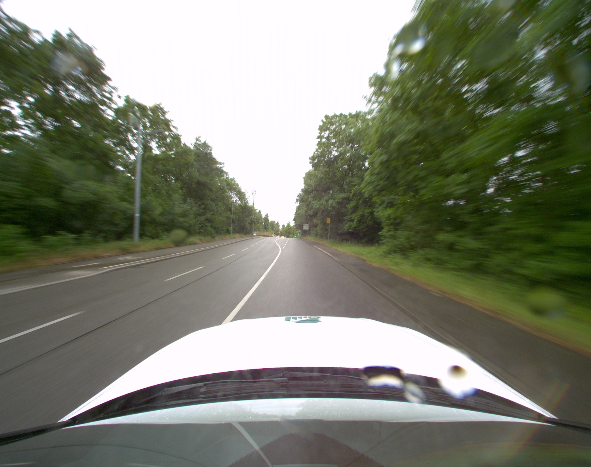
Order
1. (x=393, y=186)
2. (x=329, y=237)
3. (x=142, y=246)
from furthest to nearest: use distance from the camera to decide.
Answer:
1. (x=329, y=237)
2. (x=142, y=246)
3. (x=393, y=186)

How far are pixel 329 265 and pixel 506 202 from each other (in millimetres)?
6332

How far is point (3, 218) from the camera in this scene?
372 inches

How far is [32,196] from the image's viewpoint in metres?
10.3

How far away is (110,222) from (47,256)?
6442 mm

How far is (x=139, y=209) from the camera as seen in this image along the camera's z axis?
17.4 meters

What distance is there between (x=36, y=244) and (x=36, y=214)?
234cm

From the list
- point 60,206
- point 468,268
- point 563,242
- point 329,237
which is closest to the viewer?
point 563,242

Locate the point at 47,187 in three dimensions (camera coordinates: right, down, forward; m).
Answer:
(-12.57, -2.20, 11.03)

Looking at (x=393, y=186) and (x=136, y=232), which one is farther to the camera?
(x=136, y=232)

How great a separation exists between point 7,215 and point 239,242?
76.9 feet

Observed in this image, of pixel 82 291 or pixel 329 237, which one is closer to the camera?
pixel 82 291

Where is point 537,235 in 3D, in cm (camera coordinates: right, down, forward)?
(565, 7, 525)

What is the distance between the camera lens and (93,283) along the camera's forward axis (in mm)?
6989

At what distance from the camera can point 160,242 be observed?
18.2 m

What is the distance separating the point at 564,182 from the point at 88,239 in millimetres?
18284

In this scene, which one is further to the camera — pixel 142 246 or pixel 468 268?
pixel 142 246

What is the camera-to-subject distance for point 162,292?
5777 mm

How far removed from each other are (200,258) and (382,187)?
11.0m

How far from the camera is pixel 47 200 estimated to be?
10349 mm

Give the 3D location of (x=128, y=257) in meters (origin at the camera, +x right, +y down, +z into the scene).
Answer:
(-9.60, 1.42, 12.38)

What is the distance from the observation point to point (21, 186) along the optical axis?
10217mm

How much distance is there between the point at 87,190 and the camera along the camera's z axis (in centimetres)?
1121
